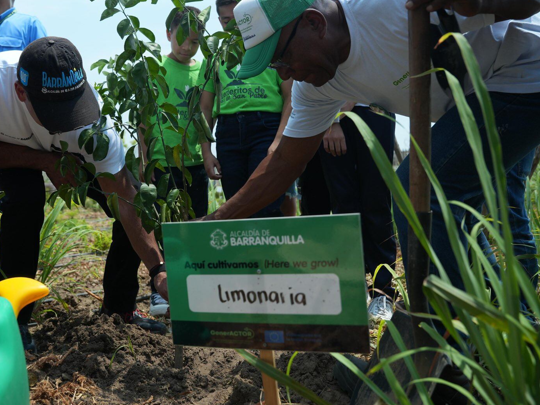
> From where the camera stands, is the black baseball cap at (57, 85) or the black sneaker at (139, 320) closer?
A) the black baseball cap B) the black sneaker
A)
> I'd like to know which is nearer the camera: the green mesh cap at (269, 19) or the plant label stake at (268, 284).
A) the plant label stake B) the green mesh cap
A)
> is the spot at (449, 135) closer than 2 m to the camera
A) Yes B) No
A)
